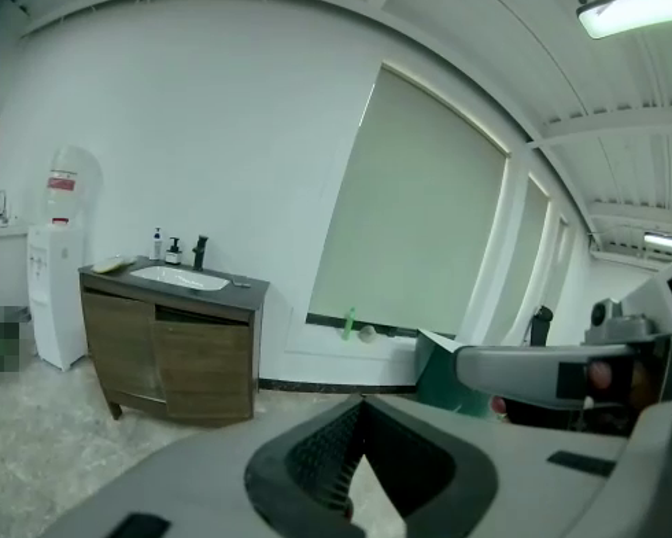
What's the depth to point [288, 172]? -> 1155mm
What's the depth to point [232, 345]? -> 736mm
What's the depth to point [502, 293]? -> 1807mm
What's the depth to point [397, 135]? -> 1374mm
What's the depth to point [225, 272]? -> 1147mm
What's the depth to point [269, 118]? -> 1081mm
